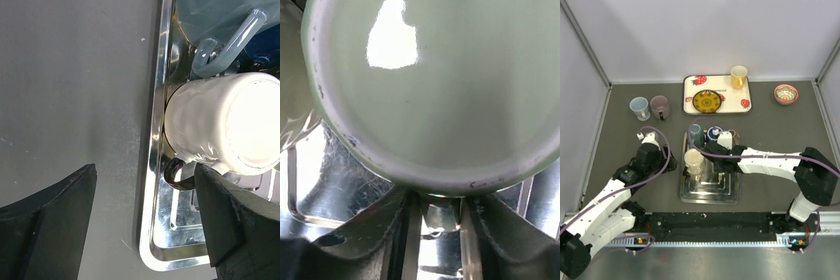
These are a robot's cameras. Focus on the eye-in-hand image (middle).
Determine whether the spot at 293,197 is positioned farther from the camera than the spot at 473,63.
Answer: yep
How far back from the lens is the green mug at 450,48?
Answer: 90 millimetres
Work out how far the spot at 524,164 is from the green mug at 450,48.
Answer: 37 millimetres
Need to know if the spot at 323,279 is further from the camera than the spot at 378,39.
Answer: nope
How far is the spot at 524,164 from where the picture was taken?
Answer: 97 millimetres
Tell me the distance from the camera to the spot at 344,44.
Answer: 94 millimetres
How much distance separates the camera from the spot at 431,110?
Answer: 95 millimetres
